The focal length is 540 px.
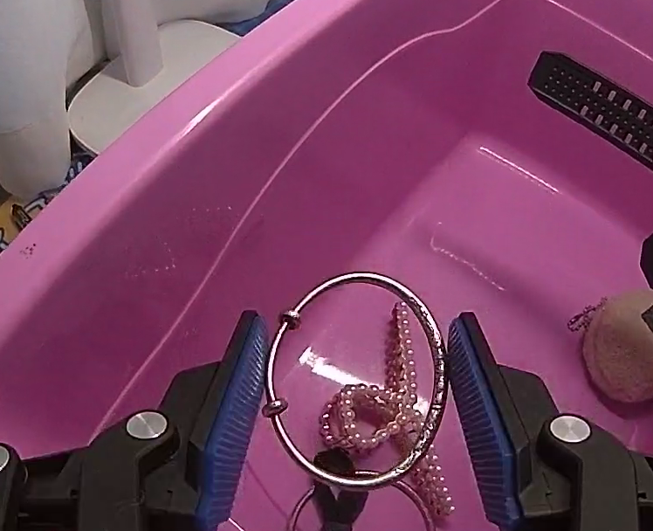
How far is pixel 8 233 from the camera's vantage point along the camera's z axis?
0.300 metres

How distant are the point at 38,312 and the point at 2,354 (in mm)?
12

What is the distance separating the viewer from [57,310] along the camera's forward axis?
102 millimetres

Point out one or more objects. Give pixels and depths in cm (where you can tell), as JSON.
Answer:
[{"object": "pink tub", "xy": [149, 166], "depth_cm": 10.8}, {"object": "silver bangle", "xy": [354, 284]}, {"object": "pink bead bracelet", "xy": [402, 349]}, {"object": "watch strap", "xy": [621, 113], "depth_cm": 16.8}, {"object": "pink round puff charm", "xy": [638, 345], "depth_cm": 25.4}]

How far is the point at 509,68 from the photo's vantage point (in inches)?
11.47

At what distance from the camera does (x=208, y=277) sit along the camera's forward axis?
0.158 meters

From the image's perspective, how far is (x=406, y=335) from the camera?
0.923 feet

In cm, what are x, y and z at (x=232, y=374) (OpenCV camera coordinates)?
(-1.8, 2.1, 9.8)

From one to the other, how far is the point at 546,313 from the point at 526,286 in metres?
0.020

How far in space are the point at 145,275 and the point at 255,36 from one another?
2.62 inches

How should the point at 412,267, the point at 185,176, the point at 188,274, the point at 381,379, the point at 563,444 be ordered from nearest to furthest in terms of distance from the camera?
1. the point at 563,444
2. the point at 185,176
3. the point at 188,274
4. the point at 381,379
5. the point at 412,267

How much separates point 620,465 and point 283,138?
12.1cm

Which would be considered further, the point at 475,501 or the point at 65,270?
the point at 475,501

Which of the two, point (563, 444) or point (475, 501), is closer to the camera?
point (563, 444)

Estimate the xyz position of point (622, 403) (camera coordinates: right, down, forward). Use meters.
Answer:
(0.169, 0.086, 0.271)

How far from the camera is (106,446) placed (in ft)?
0.249

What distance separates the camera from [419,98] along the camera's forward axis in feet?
0.783

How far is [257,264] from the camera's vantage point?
18.5 centimetres
